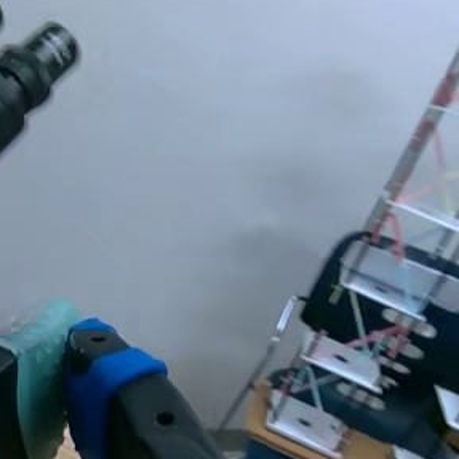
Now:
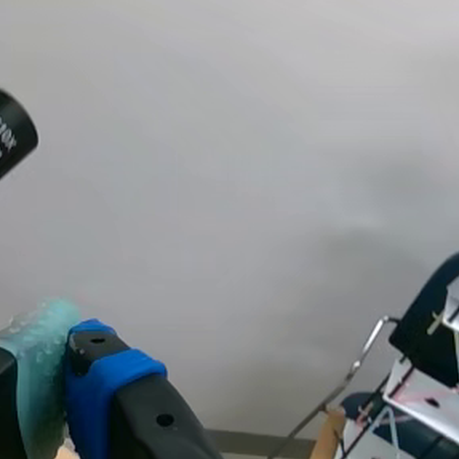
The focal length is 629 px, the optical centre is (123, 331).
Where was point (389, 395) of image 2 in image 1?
[306, 354]
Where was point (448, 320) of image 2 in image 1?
[345, 282]
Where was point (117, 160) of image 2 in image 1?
[49, 177]
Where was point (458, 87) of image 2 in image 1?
[327, 100]
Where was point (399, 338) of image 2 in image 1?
[308, 315]
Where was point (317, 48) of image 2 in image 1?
[212, 72]
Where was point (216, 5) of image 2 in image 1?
[125, 38]
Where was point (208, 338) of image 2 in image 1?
[141, 337]
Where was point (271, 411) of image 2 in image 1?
[202, 403]
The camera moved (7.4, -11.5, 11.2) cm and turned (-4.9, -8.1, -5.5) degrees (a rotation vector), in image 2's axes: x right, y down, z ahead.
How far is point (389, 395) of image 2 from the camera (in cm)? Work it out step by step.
In image 1: (306, 354)
Lens distortion: small
Corrected for the turn = (306, 354) rotated by (4.9, 8.1, 5.5) degrees = (406, 323)
Disparity in y = 323 - 395 = -72 px
Pixels from centre = 323 - 331 = -8 px
Depth = (focal length * move down - pixels from centre * move ahead) / disparity = (629 * (-11.5) - (-8) * 11.2) / (-72) = (-7233.5 - (-89.6)) / (-72) = -7143.9 / (-72) = 99.2 cm
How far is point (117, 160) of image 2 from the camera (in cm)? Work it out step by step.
In image 1: (49, 177)
Lens distortion: small
Corrected for the turn = (49, 177) rotated by (4.9, 8.1, 5.5) degrees = (155, 117)
Disparity in y = 117 - 160 = -43 px
Pixels from centre = 117 - 331 = -214 px
Depth = (focal length * move down - pixels from centre * move ahead) / disparity = (629 * (-11.5) - (-214) * 11.2) / (-43) = (-7233.5 - (-2396.8)) / (-43) = -4836.7 / (-43) = 112.5 cm
